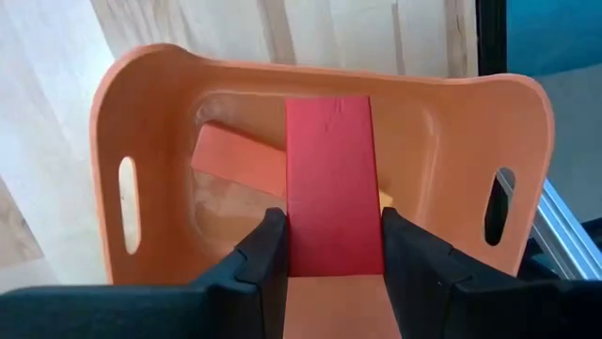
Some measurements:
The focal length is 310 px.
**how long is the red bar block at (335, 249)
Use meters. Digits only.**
0.059

